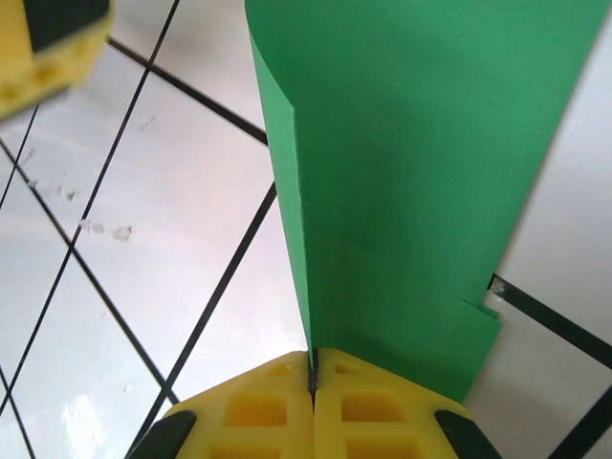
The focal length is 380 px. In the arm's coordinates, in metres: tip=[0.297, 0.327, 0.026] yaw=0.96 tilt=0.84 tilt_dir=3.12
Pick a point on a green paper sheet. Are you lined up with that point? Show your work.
Green paper sheet: pixel (413, 112)
Spot straight below the gripper: (342, 365)
Error right in the picture ≈ 0.027 m
Error up in the picture ≈ 0.066 m
Picture right, in the arm's axes = (cos(yaw), sin(yaw)) = (cos(0.96), sin(0.96)) = (0.574, 0.819)
Picture up, in the arm's axes = (-sin(yaw), cos(yaw)) = (-0.819, 0.574)
Move = error right × picture right + error up × picture up = 0.027 × (0.574, 0.819) + 0.066 × (-0.819, 0.574) = (-0.039, 0.060) m
Goal = tip + move = (0.297, 0.327) + (-0.039, 0.060) = (0.258, 0.387) m
Length of the move = √((-0.039)² + 0.060²) = 0.072 m
Lined up (within 0.02 m)? 0.072 ≥ 0.02, so no
